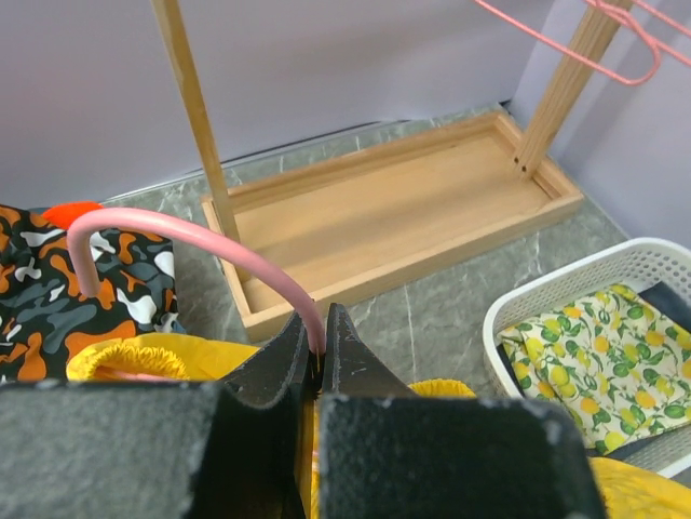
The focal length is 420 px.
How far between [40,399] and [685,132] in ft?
2.619

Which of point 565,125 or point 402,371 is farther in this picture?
point 565,125

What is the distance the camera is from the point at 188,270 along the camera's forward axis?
0.631m

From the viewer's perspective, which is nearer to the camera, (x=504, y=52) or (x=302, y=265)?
(x=302, y=265)

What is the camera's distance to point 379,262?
2.116 ft

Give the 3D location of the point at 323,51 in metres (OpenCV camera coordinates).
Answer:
(-0.034, -0.342, 0.683)

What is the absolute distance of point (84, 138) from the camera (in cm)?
61.4

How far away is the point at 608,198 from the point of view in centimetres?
75.7

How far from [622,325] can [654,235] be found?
9.15 inches

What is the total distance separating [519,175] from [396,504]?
798mm

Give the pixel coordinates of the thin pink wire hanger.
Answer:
[184,233]

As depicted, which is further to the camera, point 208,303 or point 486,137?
point 486,137

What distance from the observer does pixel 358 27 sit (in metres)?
0.674

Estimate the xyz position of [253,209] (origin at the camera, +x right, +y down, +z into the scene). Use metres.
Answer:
(-0.148, -0.086, 0.688)

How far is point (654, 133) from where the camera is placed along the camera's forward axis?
0.645 metres

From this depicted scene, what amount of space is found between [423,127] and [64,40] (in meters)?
0.605

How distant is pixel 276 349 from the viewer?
9.8 cm

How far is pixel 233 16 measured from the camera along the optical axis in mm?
584
